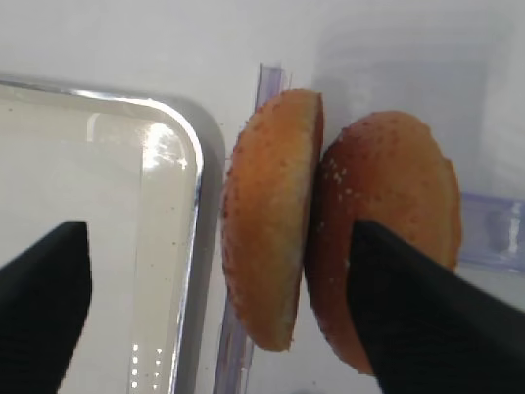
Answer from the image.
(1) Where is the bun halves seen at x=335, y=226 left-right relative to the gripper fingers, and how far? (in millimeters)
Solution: It comes to 38 millimeters to the right.
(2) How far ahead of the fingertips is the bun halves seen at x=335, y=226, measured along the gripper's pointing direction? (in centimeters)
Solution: 3.2 centimeters forward.
